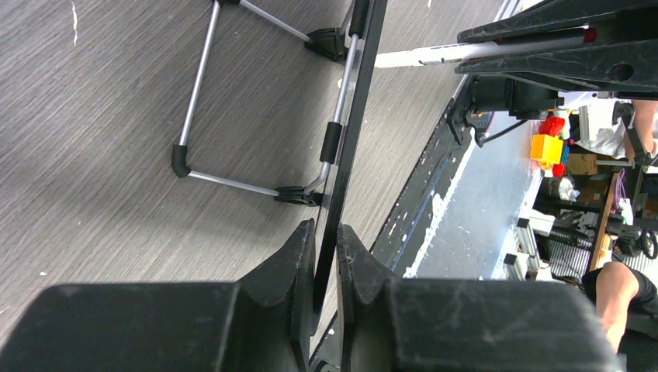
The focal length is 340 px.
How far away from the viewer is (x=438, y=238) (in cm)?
58.7

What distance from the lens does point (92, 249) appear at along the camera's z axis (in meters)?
0.230

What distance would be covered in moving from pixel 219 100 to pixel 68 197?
0.129 meters

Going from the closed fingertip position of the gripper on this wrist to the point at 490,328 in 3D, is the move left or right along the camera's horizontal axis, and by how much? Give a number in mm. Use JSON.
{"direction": "right", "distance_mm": 17}

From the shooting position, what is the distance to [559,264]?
10.017 feet

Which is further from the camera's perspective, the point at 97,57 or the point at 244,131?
the point at 244,131

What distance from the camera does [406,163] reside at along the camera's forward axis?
494 millimetres

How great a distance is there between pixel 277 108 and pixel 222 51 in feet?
0.230

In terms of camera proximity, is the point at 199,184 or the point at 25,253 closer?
the point at 25,253

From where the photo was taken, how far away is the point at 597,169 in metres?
4.011

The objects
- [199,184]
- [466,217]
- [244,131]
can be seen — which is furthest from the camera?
[466,217]

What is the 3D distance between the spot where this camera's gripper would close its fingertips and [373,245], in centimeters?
32.5

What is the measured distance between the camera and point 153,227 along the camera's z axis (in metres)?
0.256

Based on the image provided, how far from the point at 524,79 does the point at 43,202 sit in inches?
12.24

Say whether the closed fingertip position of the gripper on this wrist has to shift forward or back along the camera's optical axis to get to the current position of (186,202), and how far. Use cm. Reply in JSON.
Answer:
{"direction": "forward", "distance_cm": 12.3}

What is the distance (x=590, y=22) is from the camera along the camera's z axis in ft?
0.524

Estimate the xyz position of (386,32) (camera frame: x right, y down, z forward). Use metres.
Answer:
(0.073, -0.197, 0.423)

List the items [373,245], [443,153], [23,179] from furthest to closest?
[443,153], [373,245], [23,179]

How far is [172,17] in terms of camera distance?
24.7 cm

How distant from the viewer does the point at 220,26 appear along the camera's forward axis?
0.897ft

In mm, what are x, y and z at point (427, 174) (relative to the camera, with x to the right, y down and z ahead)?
(160, -22, 537)

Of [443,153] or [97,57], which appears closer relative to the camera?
[97,57]

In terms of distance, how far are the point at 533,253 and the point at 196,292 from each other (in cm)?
115.3

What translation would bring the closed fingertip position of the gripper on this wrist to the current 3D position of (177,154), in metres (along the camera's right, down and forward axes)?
(-0.114, -0.044, 0.109)

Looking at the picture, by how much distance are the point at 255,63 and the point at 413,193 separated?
314 mm

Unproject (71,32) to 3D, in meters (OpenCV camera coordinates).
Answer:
(-0.161, -0.098, 0.208)

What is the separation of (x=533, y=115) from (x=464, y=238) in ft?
0.870
